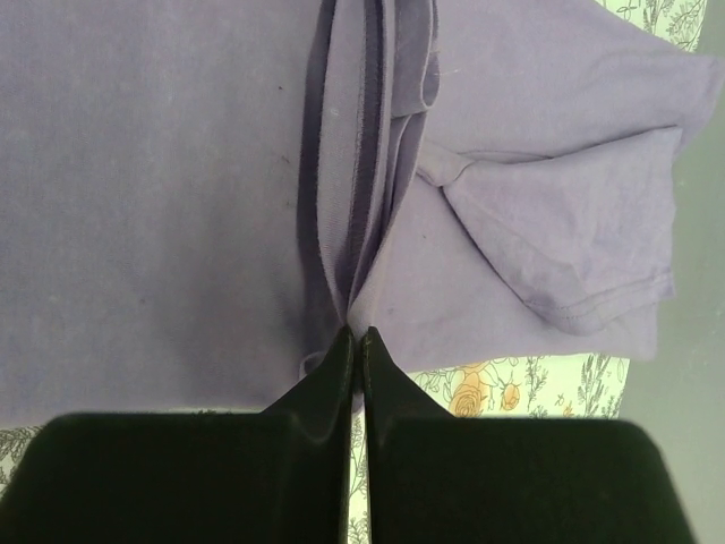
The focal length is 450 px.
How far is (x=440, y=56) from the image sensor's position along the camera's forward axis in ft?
0.687

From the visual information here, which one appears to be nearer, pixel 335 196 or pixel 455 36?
pixel 335 196

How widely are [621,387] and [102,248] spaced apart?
1.234ft

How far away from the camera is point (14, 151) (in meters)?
0.135

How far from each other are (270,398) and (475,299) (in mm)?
112

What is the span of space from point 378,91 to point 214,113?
6.1 centimetres

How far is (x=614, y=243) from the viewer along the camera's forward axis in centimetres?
29.0

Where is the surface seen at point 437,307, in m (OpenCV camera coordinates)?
(0.037, 0.015, 0.218)

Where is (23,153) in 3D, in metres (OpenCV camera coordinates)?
(-0.105, -0.038, 0.136)

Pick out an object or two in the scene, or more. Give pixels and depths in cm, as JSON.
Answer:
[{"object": "short sleeve", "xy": [566, 238], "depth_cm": 26.6}]

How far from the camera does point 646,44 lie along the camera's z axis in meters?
0.279

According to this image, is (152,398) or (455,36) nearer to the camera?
(152,398)

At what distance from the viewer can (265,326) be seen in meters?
0.176

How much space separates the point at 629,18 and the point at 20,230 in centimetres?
34.3

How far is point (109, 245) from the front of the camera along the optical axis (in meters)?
0.153

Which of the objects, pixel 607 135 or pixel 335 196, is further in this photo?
pixel 607 135

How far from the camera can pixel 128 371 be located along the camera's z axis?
162mm

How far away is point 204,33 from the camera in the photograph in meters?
0.153
